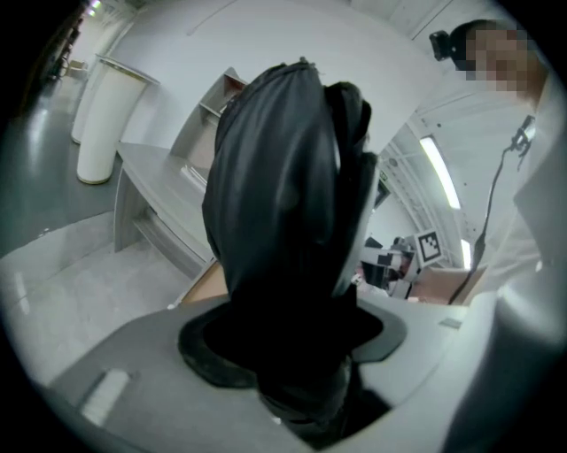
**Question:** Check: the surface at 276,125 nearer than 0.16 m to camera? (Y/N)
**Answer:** Y

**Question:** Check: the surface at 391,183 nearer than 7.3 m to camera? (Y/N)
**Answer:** Y

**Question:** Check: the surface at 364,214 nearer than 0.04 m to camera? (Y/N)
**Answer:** N

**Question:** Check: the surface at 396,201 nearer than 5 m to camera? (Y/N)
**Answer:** Y

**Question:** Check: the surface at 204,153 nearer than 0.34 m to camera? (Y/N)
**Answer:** N

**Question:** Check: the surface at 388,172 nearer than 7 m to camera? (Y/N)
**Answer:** Y

